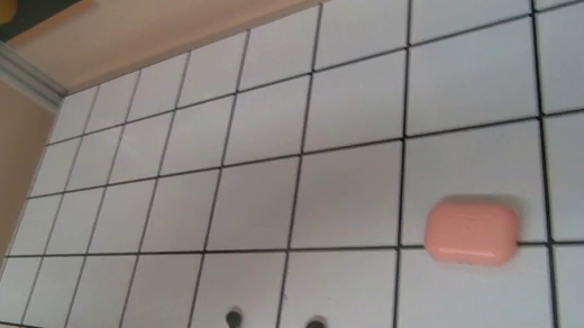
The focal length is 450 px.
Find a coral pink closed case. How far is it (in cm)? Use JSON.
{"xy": [472, 230], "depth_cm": 30.5}
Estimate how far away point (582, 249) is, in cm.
28.3
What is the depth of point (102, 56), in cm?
72.9
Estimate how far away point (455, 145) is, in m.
0.36
